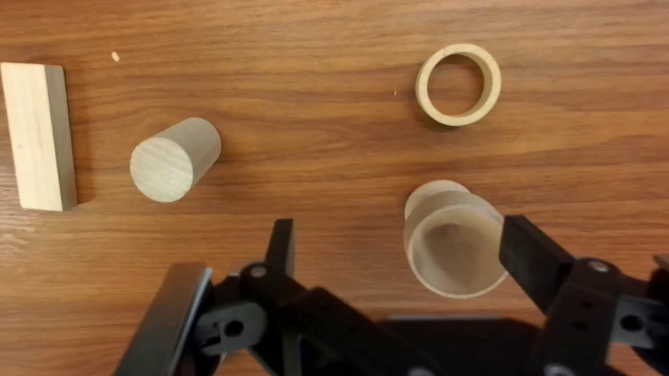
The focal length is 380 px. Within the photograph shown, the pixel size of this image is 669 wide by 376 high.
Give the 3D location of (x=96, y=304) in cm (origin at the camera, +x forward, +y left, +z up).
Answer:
(28.6, 17.7, -8.7)

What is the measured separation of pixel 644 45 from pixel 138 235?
33.1 centimetres

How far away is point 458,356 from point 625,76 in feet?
0.694

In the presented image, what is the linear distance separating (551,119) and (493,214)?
79mm

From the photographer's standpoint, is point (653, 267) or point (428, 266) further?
point (653, 267)

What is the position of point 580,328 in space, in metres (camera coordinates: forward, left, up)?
(0.085, -0.055, -0.031)

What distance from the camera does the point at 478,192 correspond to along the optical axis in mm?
240

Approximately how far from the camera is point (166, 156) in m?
0.182

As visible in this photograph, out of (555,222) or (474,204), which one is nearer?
(474,204)

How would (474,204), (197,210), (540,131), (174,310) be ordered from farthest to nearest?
(197,210) → (540,131) → (474,204) → (174,310)

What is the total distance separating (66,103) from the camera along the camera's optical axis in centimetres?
24.7

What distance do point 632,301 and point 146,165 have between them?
7.75 inches

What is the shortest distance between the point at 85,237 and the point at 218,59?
161mm

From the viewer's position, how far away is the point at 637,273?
0.243 metres

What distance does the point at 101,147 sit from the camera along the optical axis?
0.843 feet

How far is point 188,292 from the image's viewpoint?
0.104m

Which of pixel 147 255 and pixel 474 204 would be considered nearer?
pixel 474 204

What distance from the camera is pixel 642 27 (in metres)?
0.207

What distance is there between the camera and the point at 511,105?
224mm

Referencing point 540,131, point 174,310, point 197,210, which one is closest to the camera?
point 174,310

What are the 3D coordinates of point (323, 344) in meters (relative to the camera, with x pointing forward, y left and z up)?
(0.084, 0.002, -0.034)

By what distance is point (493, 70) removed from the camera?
0.204 meters
